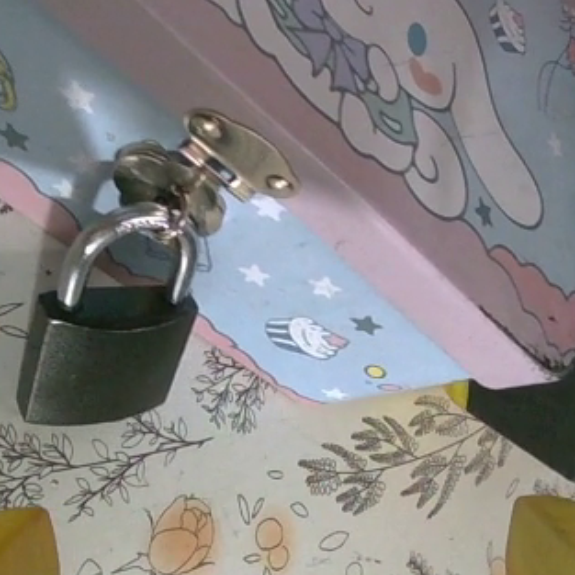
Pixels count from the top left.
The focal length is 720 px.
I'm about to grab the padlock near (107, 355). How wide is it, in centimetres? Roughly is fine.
3
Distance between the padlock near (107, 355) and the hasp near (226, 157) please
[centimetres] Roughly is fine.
5
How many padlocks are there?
There is one padlock.
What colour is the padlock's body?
The padlock's body is black.
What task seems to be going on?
Locking or unlocking a box
